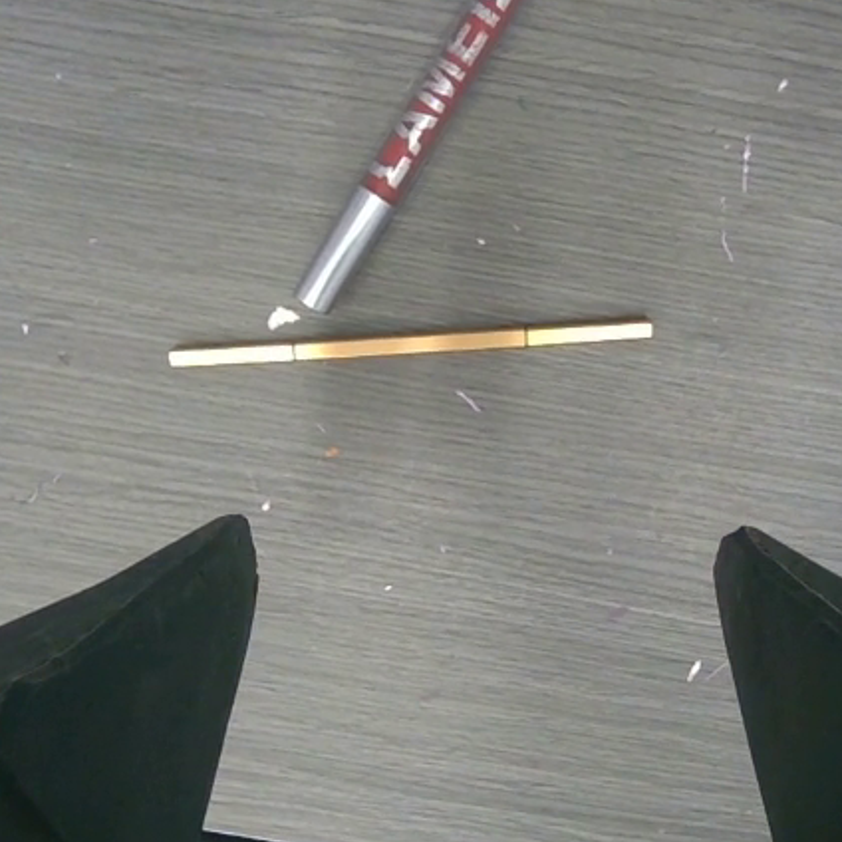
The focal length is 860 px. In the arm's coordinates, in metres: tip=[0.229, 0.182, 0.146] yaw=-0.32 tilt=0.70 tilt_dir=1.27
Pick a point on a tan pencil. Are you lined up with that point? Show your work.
Tan pencil: at (576, 332)
Going straight down, the gripper lands at: (493, 425)
Gap right in the picture ≈ 0.026 m
Gap up in the picture ≈ 0.031 m
Picture right, in the arm's axes = (cos(yaw), sin(yaw)) = (cos(-0.32), sin(-0.32)) = (0.949, -0.315)
Picture up, in the arm's axes = (-sin(yaw), cos(yaw)) = (0.315, 0.949)
Move = gap right × picture right + gap up × picture up = 0.026 × (0.949, -0.315) + 0.031 × (0.315, 0.949) = (0.034, 0.021) m
Target = tip + move = (0.229, 0.182) + (0.034, 0.021) = (0.263, 0.203) m
Distance to move = √(0.034² + 0.021²) = 0.040 m
Lined up (within 0.02 m)? 0.040 ≥ 0.02, so no
